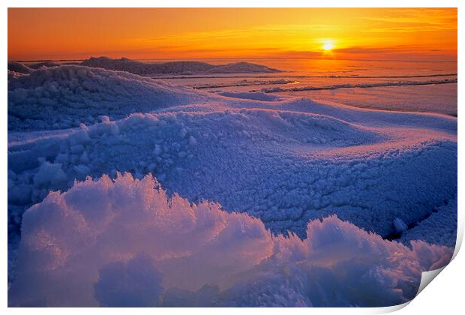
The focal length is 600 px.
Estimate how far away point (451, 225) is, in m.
3.23
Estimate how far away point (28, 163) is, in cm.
311.4
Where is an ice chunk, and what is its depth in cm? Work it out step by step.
Position in the image: (50, 175)
Edges: (34, 177), (65, 174)
Apparent span = sqrt((65 - 34)^2 + (177 - 174)^2) = 31 px
Real span ≈ 16.0 cm
Depth = focal length * real span / apparent span = 600 * 16.0 / 31 = 309.7 cm
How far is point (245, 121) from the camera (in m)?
3.64
